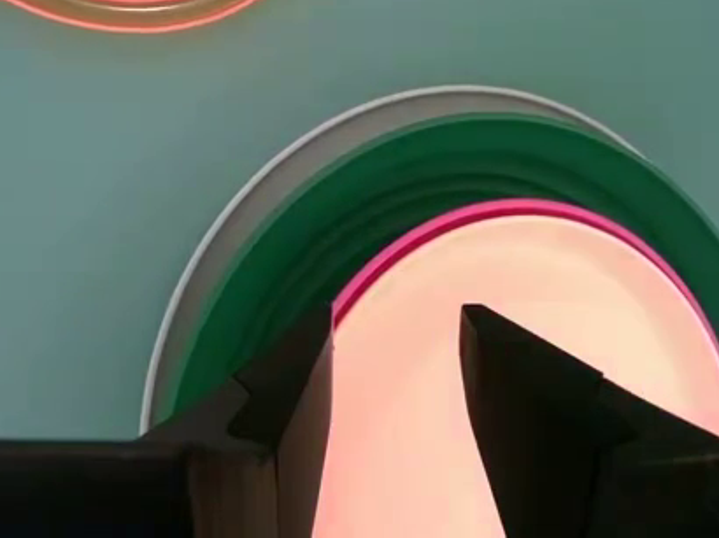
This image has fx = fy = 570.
Along the camera's viewing axis, the white plate at <235, 223> is 20.2 centimeters out.
To be in line with the white plate at <235, 223>, the fingertips should slide 4.8 centimeters to the left.
